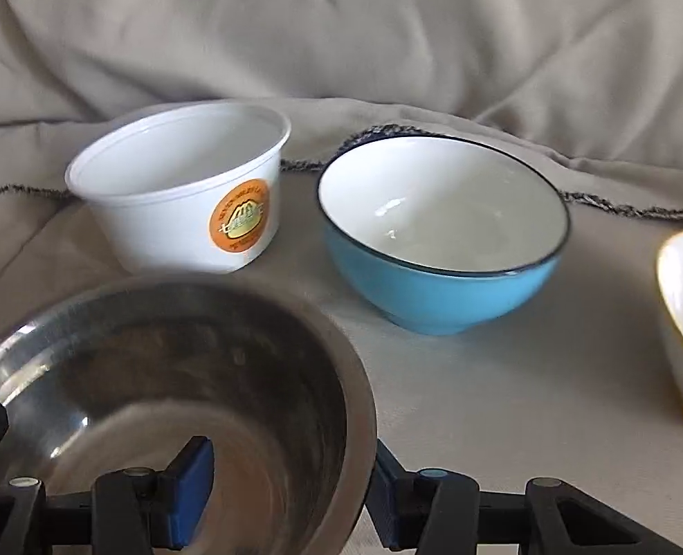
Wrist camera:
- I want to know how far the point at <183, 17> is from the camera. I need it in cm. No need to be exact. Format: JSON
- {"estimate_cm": 46}
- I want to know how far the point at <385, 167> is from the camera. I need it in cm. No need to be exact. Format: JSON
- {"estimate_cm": 32}
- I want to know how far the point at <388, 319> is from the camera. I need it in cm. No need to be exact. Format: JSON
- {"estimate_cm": 30}
